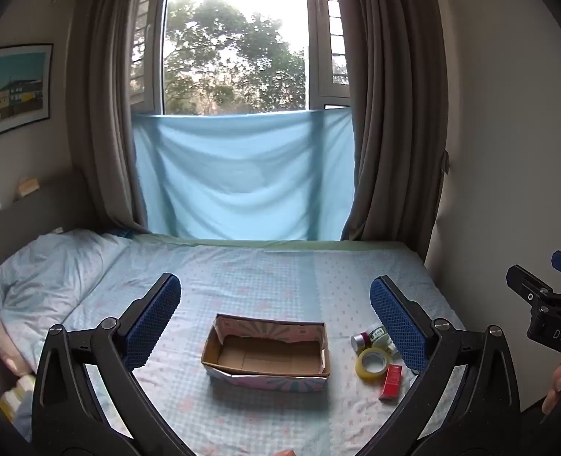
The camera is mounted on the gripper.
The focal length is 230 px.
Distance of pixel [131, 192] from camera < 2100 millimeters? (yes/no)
yes
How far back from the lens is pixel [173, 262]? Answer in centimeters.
95.3
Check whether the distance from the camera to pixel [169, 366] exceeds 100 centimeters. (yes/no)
no
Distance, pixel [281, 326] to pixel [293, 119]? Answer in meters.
0.939
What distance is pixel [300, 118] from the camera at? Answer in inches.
40.9
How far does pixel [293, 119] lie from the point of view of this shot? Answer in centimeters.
104.3
